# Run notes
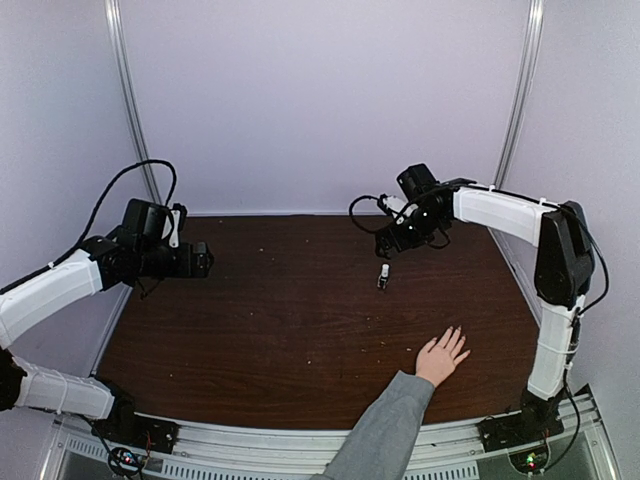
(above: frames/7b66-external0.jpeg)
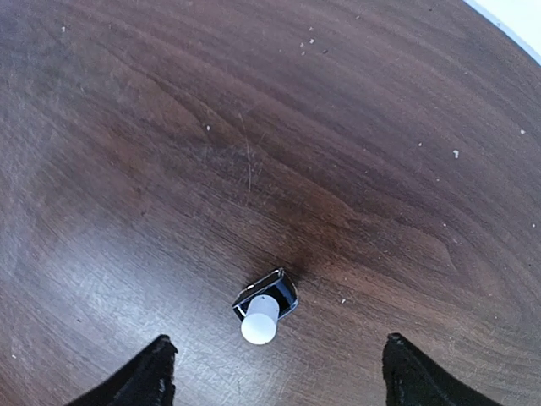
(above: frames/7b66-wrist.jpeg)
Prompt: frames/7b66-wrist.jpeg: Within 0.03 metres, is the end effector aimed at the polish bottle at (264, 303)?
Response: yes

